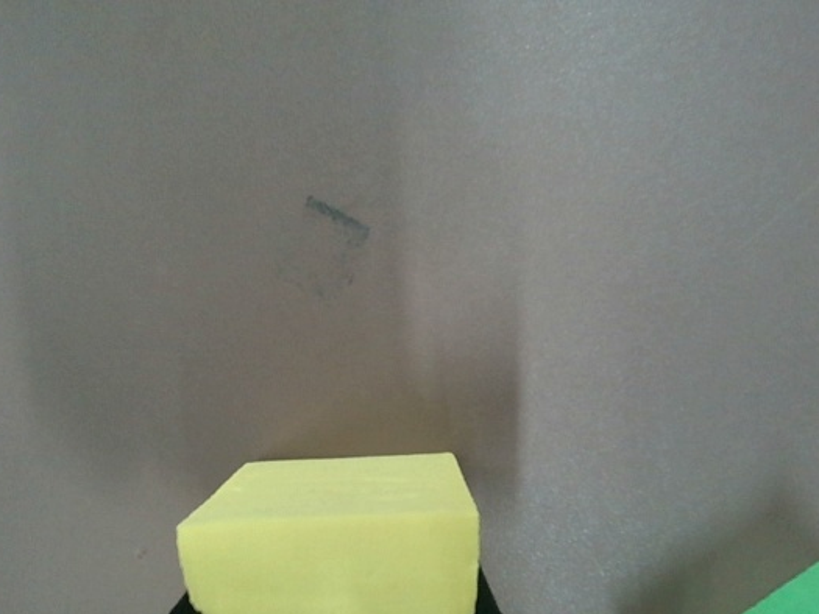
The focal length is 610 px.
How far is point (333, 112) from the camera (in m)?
0.167
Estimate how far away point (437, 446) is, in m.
0.177
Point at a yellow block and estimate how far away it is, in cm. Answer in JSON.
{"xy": [331, 569], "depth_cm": 12.0}
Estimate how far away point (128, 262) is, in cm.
17.7
